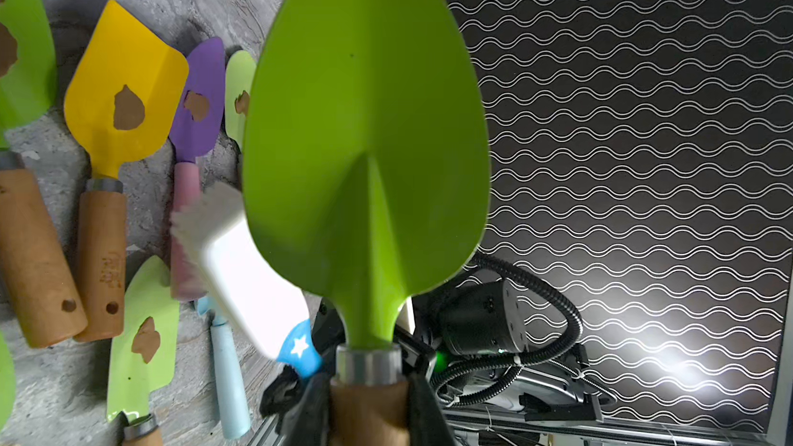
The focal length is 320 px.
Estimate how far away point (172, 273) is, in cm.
24.0
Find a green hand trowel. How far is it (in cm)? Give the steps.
Location: (365, 159)
Edges: (251, 230), (482, 230)
Size in the image = 482 − 251 = 231 px
True size ≈ 6.7 cm
Distance = focal length × true size ÷ size in the image = 320 × 6.7 ÷ 231 = 9.3 cm
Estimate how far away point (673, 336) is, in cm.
70.2
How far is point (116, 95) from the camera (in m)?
0.21
